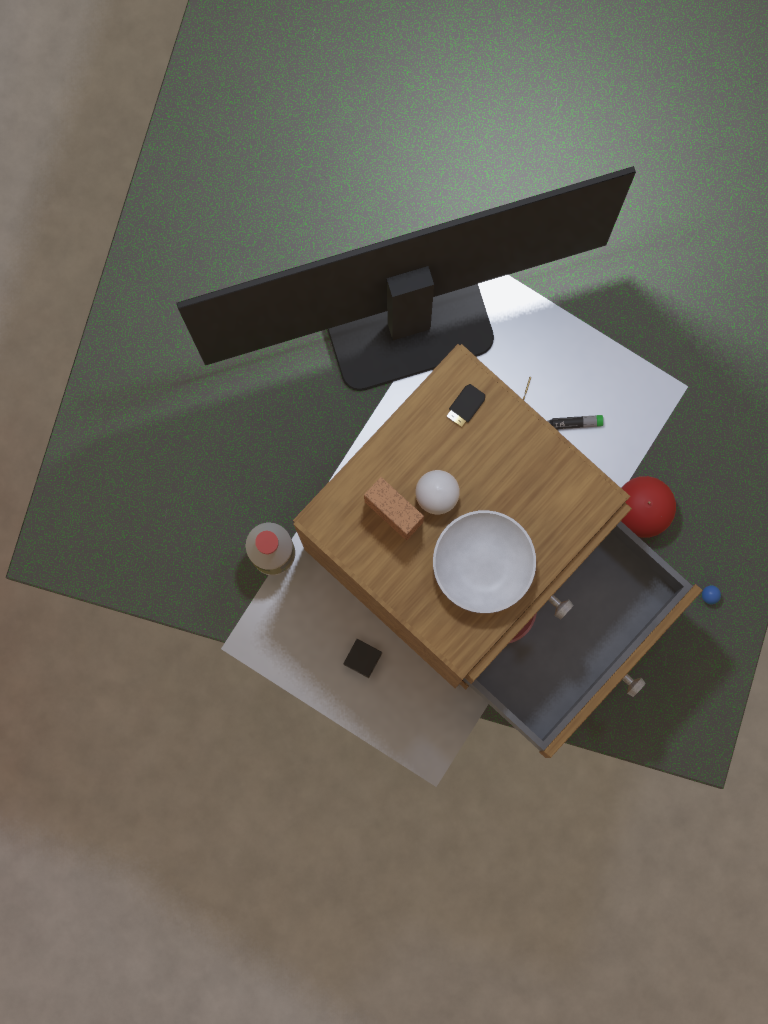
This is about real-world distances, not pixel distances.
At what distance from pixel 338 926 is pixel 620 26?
1658 millimetres

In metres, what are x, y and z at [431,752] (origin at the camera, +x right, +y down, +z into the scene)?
(0.065, 0.328, 2.817)

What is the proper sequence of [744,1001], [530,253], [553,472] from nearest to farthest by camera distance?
[553,472] → [530,253] → [744,1001]

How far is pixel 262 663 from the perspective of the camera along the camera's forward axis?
2.833 metres

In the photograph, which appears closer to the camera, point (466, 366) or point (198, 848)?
point (466, 366)

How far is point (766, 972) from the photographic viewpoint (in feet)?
12.006

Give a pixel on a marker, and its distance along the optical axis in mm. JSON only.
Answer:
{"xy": [577, 422], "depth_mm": 2855}

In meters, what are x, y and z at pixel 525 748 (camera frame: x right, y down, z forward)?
(0.254, 0.424, 3.710)

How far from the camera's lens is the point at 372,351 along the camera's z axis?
287.4cm

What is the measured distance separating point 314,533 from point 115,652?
4.194 ft

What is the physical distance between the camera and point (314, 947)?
3669mm

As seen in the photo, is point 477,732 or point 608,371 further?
point 477,732

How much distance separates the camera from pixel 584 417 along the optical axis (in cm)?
285.7

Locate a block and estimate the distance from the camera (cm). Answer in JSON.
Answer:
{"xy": [362, 658], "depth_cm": 279.4}

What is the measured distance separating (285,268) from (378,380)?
0.682ft

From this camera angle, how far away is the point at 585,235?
2.717 metres

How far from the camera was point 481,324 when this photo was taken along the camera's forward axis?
2.878 metres

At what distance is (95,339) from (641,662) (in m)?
0.880

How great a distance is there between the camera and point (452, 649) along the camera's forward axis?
2524mm
